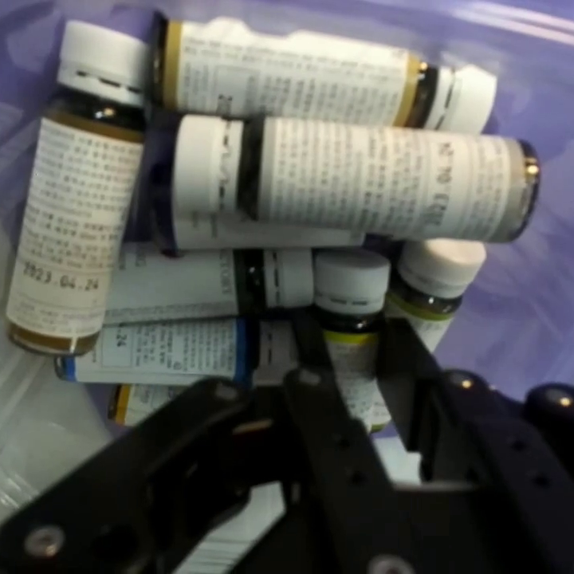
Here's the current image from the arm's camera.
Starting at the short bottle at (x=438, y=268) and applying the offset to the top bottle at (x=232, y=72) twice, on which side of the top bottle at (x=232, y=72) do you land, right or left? left
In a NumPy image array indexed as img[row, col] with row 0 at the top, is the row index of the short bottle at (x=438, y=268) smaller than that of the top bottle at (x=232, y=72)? no
